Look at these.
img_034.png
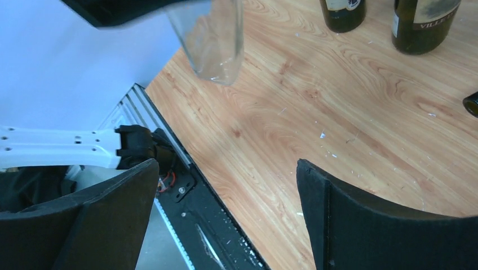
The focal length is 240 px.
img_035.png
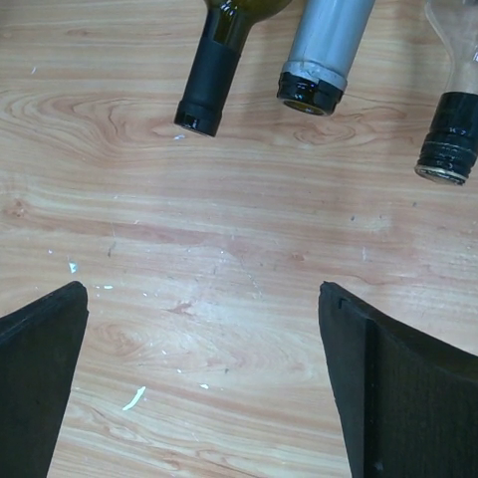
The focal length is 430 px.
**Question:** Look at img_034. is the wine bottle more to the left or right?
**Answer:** Right.

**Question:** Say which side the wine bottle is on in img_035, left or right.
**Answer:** Right.

